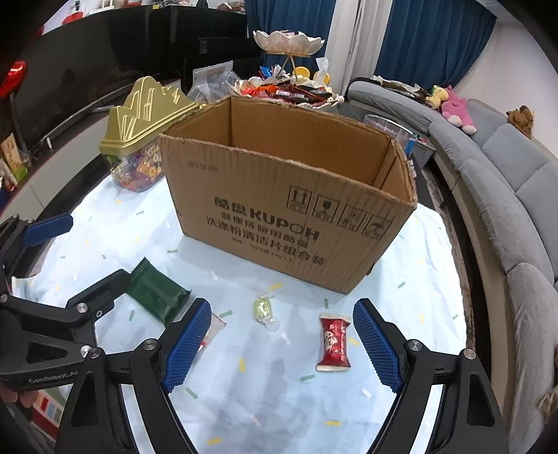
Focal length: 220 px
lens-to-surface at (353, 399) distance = 171 millimeters.
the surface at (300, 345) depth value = 208 millimeters.
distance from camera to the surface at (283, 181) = 154 millimeters.
